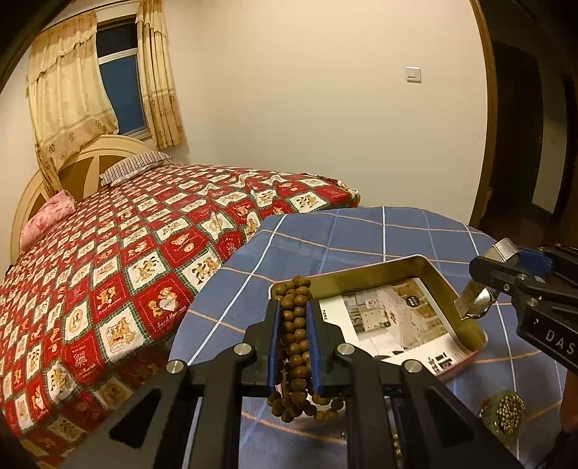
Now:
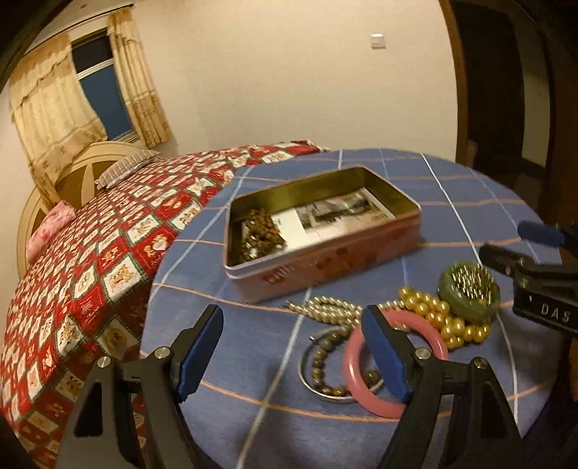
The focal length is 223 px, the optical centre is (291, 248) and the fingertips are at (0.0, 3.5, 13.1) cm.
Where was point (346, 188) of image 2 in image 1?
[400, 276]
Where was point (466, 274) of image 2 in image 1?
[506, 406]
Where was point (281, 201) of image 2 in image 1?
[326, 284]
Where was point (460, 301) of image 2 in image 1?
[496, 434]
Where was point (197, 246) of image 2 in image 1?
[219, 329]
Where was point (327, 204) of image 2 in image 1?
[380, 297]
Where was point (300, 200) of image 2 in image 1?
[348, 286]
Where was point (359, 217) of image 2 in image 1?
[414, 320]
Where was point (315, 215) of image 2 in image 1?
[367, 313]
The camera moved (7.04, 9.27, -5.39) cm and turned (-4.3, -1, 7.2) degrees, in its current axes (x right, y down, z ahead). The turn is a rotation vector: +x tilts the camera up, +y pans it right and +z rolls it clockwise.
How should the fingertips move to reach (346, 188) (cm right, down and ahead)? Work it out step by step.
Match in image 1: (400, 276)
Lens distortion: too large to triangulate
Depth ≈ 32.8 cm
Right of the camera ≈ 8.6 cm
Down from the camera ≈ -9.2 cm
From the fingertips = (right, down, depth) - fingertips = (8.6, -9.2, 32.8) - (0.0, 3.5, 13.1) = (8.6, -12.7, 19.7) cm
Between the fingers? no
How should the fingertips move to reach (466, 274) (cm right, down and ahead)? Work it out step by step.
Match in image 1: (506, 406)
Lens distortion: too large to triangulate
Depth ≈ 14.3 cm
Right of the camera ≈ 14.8 cm
Down from the camera ≈ 2.2 cm
From the fingertips = (right, down, depth) - fingertips = (14.8, 2.2, 14.3) - (0.0, 3.5, 13.1) = (14.8, -1.3, 1.2) cm
Between the fingers? no
